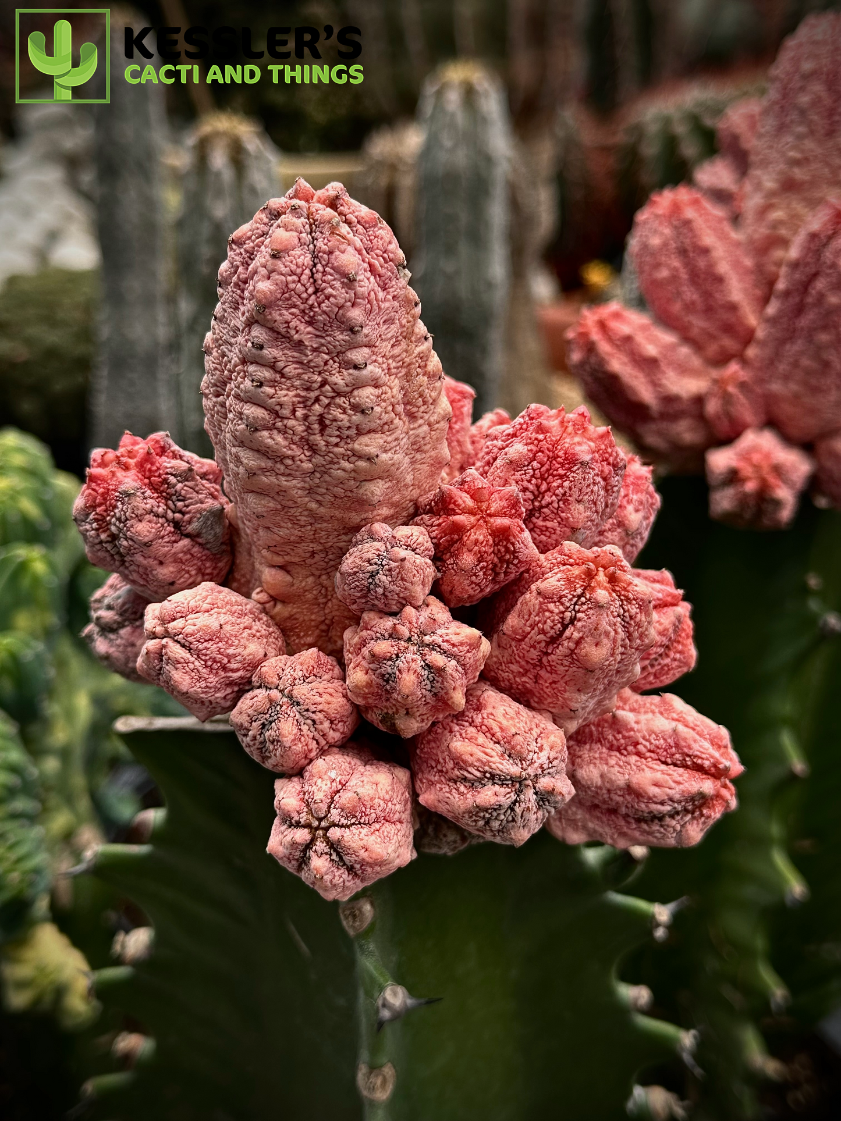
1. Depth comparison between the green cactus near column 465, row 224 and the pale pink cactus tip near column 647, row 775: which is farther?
The green cactus
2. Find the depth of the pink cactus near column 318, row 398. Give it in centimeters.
16.4 centimeters
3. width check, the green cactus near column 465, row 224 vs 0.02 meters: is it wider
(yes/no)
Yes
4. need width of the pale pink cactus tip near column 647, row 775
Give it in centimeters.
2.3 centimeters
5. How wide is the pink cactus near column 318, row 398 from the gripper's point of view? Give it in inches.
1.2 inches
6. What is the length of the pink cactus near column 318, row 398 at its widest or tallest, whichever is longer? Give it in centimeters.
5.9 centimeters
